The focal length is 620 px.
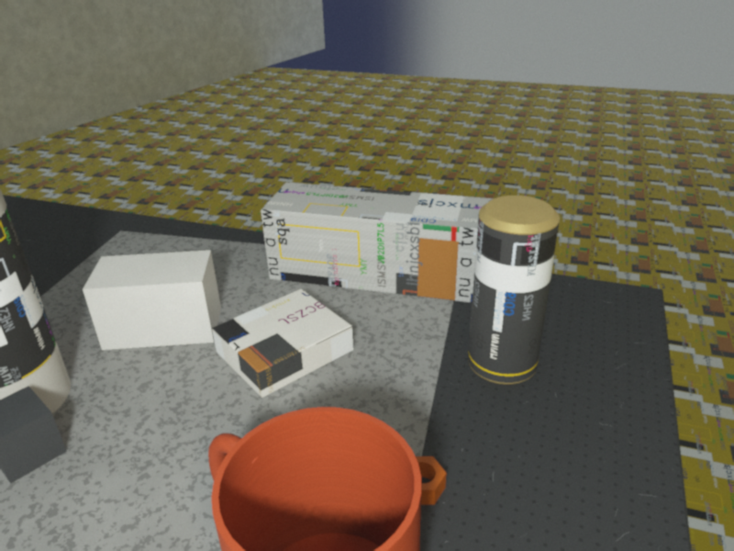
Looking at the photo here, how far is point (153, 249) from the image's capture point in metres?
0.660

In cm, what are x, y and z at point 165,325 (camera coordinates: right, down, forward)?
(-16.4, 4.1, 50.7)

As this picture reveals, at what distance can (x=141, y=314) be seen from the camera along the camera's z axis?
0.500 meters

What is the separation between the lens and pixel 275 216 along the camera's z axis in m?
0.562

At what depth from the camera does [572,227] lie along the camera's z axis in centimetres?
268.7

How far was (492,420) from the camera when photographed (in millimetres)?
436

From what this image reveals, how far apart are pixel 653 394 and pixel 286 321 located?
281 mm

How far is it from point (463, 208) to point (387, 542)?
0.357 metres

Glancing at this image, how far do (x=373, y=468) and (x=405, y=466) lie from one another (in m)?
0.034

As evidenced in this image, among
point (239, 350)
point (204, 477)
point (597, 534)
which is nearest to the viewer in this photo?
point (597, 534)

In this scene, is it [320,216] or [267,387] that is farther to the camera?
[320,216]

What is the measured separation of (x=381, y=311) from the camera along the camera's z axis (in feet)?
1.807

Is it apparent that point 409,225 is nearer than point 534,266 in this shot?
No

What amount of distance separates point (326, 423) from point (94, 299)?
0.882 ft

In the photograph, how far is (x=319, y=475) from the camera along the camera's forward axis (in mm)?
331

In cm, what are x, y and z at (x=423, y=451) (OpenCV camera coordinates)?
(3.8, 11.7, 41.3)

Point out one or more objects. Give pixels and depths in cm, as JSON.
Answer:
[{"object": "can", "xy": [511, 286], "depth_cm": 41.7}, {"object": "block", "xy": [153, 299], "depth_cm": 49.3}, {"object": "box", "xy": [283, 341], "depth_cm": 47.6}]

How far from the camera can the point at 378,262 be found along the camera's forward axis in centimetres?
56.0
